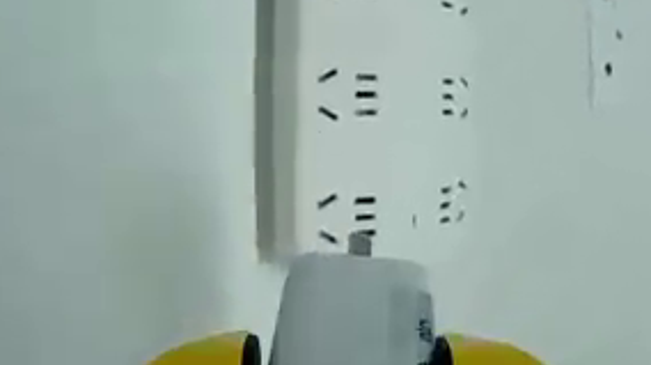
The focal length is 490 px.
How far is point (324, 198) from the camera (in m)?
0.180
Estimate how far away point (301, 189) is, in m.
0.178
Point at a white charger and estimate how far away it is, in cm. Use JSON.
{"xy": [354, 352], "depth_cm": 9.4}
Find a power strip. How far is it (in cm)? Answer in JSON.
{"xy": [365, 14], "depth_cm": 18.3}
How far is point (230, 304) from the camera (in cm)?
19.0
